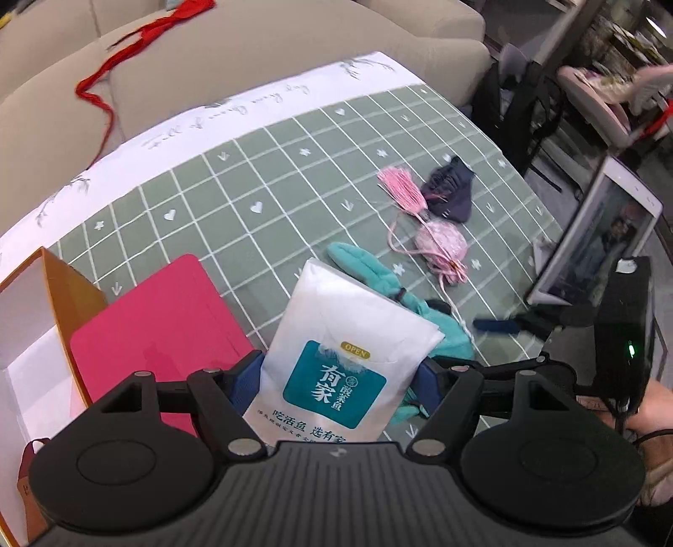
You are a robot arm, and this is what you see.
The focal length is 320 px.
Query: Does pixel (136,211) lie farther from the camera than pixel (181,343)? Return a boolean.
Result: true
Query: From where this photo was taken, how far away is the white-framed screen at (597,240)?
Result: ~264 millimeters
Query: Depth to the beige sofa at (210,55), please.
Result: ~443 millimeters
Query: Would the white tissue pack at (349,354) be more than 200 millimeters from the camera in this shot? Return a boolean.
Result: false
